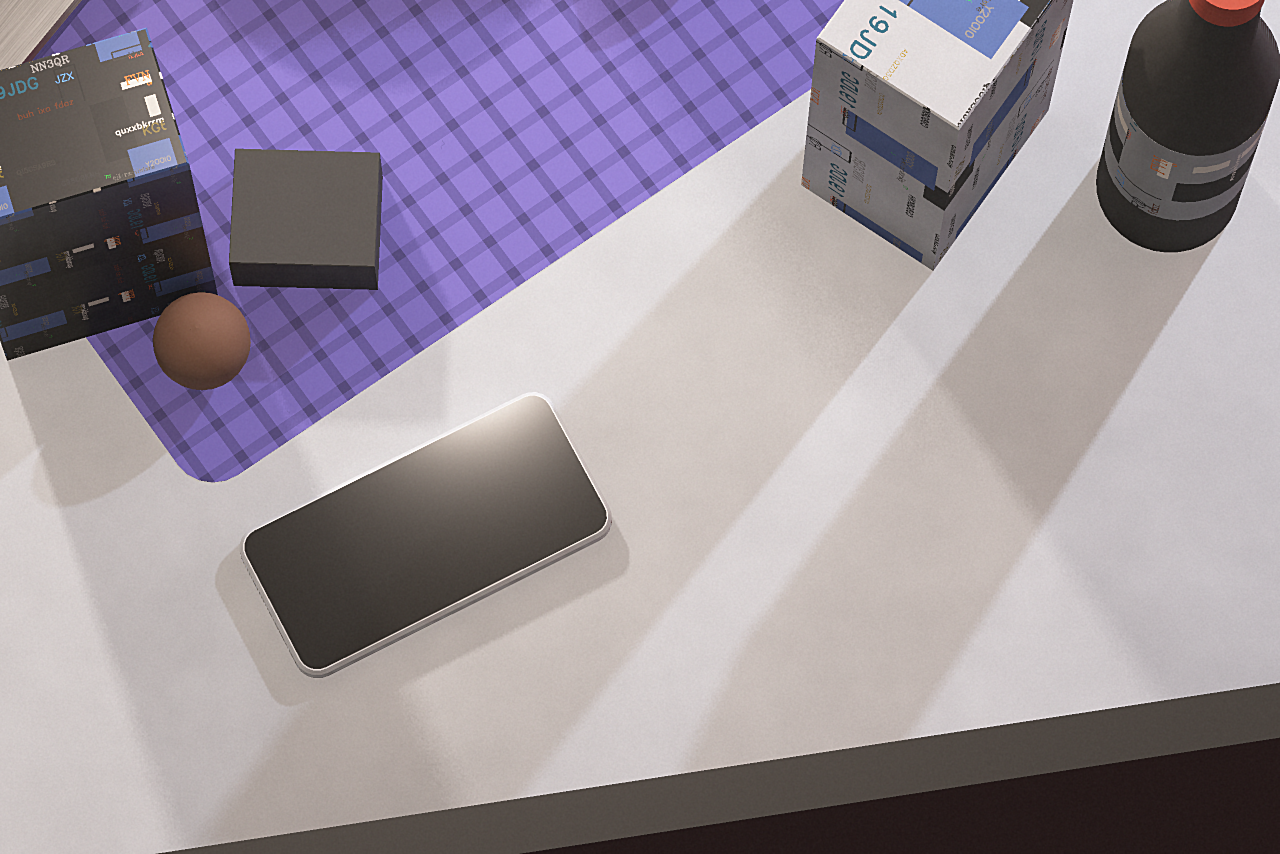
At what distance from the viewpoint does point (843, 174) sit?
2126 mm

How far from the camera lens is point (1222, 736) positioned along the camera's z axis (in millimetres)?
1872

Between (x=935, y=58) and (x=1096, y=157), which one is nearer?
(x=935, y=58)

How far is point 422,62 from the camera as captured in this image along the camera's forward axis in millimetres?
2185

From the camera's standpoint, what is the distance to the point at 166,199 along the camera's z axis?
2.028 m

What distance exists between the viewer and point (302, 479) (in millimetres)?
2131

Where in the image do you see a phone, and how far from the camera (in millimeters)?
[425,534], 2115 millimeters

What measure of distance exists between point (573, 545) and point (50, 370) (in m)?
0.229

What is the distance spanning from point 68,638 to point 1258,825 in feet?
1.591

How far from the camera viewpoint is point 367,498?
2.120 metres

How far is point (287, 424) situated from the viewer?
213.7 cm

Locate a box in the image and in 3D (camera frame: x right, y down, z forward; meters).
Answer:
(926, 109), at (0.110, -0.122, 2.004)

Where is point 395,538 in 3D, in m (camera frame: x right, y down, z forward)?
(-0.099, 0.045, 2.115)

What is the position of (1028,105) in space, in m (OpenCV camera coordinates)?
(0.158, -0.131, 2.122)

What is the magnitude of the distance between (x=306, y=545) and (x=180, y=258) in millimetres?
127

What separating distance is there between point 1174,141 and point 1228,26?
8.9cm

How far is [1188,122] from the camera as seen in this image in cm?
202.6

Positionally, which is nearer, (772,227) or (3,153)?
(3,153)
